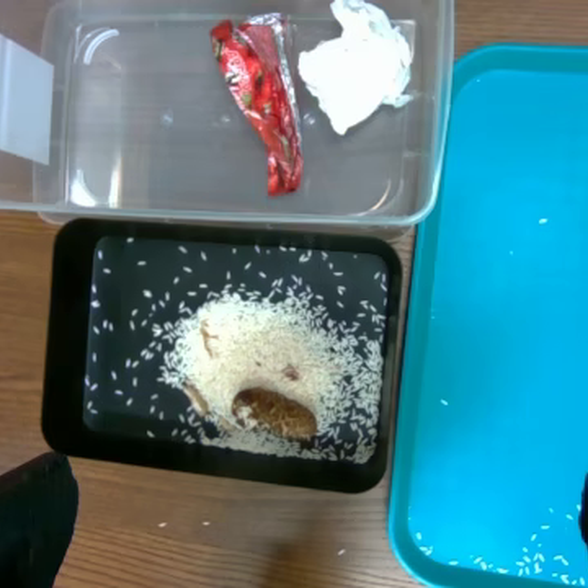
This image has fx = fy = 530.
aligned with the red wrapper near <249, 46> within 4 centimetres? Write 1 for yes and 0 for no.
0

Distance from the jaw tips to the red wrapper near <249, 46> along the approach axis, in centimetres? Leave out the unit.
36.8

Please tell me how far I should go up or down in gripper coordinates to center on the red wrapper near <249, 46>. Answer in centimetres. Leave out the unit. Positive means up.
6.5

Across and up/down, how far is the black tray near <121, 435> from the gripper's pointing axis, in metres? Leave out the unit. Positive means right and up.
[-0.175, -0.227]

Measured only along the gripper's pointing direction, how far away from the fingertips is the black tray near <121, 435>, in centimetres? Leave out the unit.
27.4

